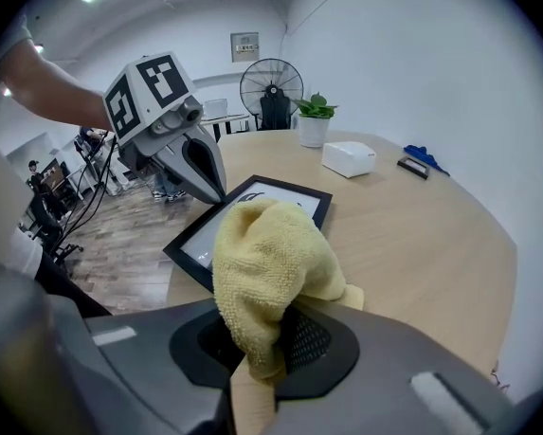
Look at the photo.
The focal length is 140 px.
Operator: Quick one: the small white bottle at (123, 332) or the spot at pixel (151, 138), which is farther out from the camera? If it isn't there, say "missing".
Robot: missing
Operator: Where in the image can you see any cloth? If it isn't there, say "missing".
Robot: (263, 259)
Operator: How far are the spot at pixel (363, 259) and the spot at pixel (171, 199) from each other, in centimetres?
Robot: Close to 206.1 centimetres.
